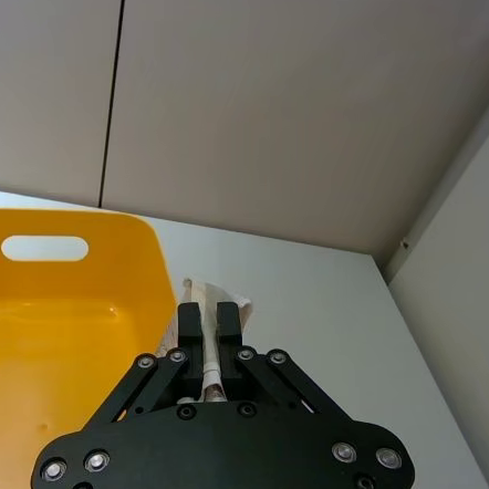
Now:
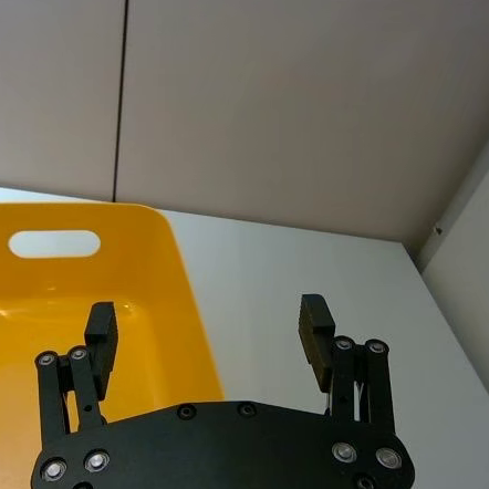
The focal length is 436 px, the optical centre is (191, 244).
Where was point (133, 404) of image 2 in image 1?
hidden
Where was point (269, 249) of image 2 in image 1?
[247, 258]
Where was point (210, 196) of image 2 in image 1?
[193, 205]
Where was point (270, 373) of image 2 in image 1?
hidden
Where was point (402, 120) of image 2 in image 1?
[373, 142]
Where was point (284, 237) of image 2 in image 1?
[262, 246]
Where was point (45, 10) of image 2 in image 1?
[43, 25]
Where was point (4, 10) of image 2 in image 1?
[3, 23]
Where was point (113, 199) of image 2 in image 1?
[99, 204]
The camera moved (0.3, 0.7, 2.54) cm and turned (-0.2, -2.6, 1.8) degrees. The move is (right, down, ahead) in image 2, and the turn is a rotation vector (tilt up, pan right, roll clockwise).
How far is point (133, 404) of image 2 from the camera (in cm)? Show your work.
Match in image 1: hidden, so can't triangulate
Depth by eye: about 35.4 cm
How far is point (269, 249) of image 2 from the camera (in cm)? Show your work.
Match in image 1: (247, 258)
Lens distortion: small
Corrected for the turn = (247, 258) rotated by (0.2, 2.6, -1.8) degrees = (268, 254)
Disparity in y = 254 - 249 = 5 px, too small to triangulate
Depth by eye: about 52.4 cm
